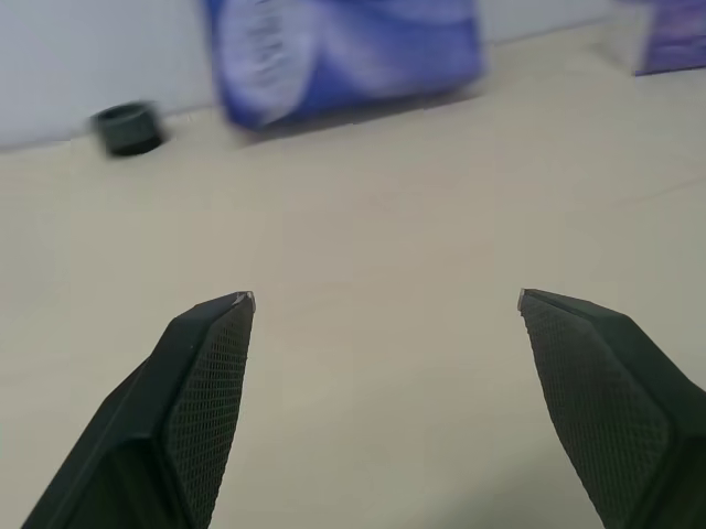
distance camera to the surface at <658, 20> = 0.404m
depth separation the surface at <651, 431> to the surface at <284, 71> = 0.327m
the purple tissue pack located at <342, 50> z distance from camera = 0.389m
direct distance the purple tissue pack located at <342, 50>–the surface at <651, 431> = 0.398m
point-to-point distance the surface at <152, 149>–the surface at <150, 360> = 0.435m
the surface at <150, 360> range from camera = 0.068m
depth of the surface at <333, 47> = 0.388m
